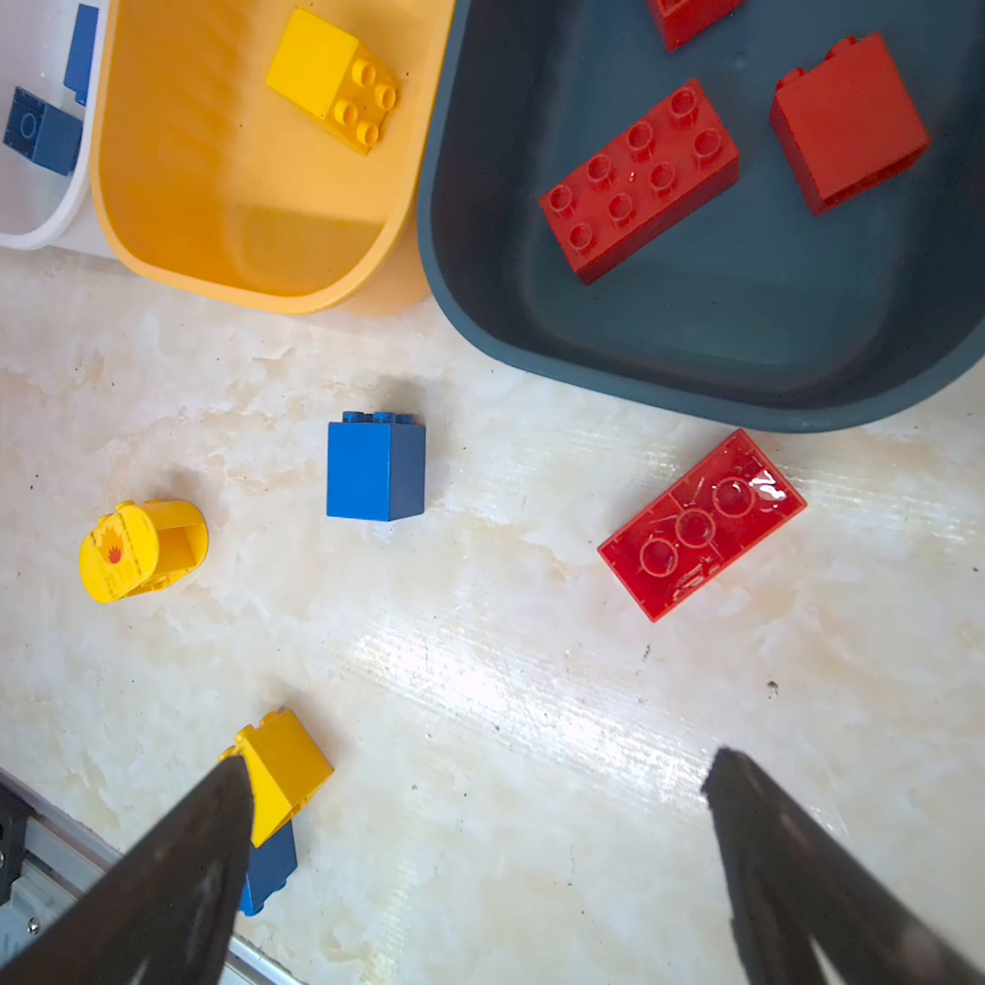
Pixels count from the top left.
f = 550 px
Taking the blue brick at (377,442) as the reference point, is the red lego at (732,501) to the right or to the left in the picture?
=> right
Does the width of the blue brick at (377,442) fall short of 20 millimetres? Yes or no?
=> no
